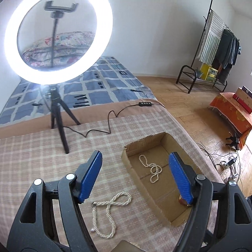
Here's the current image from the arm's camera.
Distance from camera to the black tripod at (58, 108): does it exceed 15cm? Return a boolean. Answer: true
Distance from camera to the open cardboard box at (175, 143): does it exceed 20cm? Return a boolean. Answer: true
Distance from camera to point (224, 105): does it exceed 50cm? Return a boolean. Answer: true
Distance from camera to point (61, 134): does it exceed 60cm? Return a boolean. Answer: false
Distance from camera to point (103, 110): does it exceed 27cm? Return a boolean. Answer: true
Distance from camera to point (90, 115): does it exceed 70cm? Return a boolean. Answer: false
